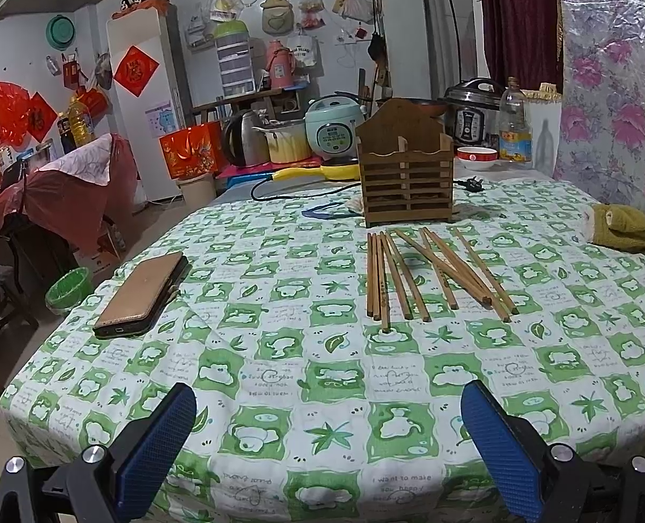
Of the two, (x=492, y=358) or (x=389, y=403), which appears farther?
(x=492, y=358)

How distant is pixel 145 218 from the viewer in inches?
94.45

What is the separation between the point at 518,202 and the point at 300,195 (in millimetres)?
467

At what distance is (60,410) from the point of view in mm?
205

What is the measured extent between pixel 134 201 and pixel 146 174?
257 mm

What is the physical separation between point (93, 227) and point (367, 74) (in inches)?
87.36

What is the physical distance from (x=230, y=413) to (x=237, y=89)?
237.3 cm

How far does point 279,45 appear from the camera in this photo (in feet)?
6.294

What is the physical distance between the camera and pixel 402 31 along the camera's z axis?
192.7cm

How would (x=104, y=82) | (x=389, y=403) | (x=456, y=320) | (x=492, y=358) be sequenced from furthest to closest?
(x=104, y=82) > (x=456, y=320) > (x=492, y=358) > (x=389, y=403)

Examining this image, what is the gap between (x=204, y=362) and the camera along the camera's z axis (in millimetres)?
256

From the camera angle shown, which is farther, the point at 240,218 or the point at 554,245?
the point at 240,218

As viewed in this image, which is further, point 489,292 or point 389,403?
point 489,292

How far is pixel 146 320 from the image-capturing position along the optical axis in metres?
0.316

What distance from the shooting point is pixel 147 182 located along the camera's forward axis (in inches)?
100.12

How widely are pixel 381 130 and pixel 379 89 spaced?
2.144 meters

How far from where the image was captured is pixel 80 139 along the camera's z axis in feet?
4.616

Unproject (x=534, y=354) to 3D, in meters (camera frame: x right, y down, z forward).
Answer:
(0.174, 0.072, 0.219)

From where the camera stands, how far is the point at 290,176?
857mm

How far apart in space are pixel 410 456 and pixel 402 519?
48mm

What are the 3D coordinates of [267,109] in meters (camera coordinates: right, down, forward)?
(-0.385, -1.075, 2.095)

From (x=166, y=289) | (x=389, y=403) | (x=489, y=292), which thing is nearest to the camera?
(x=389, y=403)

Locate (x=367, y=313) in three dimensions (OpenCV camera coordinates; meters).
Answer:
(0.043, 0.049, 0.305)
